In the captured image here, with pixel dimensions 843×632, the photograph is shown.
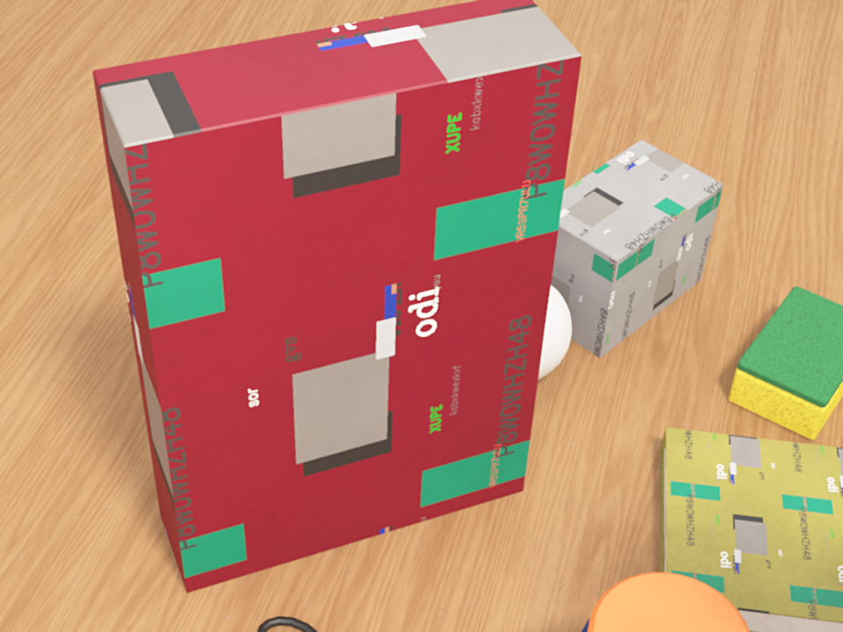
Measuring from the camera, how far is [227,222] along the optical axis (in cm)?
55.1

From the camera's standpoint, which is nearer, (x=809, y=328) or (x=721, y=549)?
(x=721, y=549)

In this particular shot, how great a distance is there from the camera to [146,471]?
761mm

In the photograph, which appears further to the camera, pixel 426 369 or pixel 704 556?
pixel 704 556

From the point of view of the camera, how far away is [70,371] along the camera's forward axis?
81.6cm

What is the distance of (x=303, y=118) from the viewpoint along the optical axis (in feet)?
1.745

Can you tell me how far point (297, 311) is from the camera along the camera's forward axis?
0.599 meters

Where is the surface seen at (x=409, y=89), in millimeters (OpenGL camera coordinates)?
(-5, 91, -543)

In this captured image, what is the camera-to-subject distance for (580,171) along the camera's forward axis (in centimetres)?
98.0

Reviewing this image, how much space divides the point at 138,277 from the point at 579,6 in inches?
26.80

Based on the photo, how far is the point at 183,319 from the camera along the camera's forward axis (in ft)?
1.893

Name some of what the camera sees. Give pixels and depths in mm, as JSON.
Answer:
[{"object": "box", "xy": [631, 242], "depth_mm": 797}]

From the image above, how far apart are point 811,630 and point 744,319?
0.240 m

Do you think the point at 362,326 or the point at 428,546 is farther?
the point at 428,546

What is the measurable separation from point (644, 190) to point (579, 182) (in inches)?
1.58

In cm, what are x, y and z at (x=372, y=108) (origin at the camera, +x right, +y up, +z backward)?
(-1.9, 8.3, -54.2)

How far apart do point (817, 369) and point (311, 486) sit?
31.1 cm

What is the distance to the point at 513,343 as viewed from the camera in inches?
26.44
